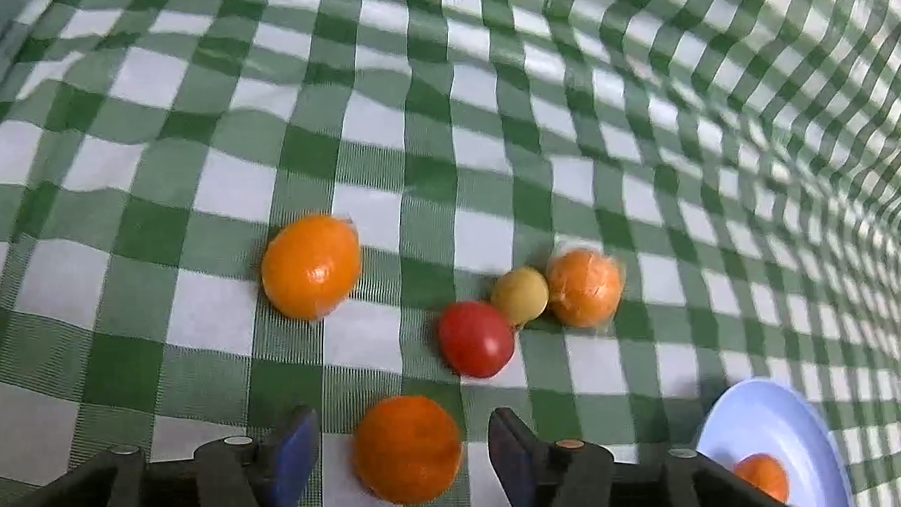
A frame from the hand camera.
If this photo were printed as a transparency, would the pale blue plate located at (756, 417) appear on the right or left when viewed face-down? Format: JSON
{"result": "left"}
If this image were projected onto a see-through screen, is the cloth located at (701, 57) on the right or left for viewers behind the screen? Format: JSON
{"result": "left"}
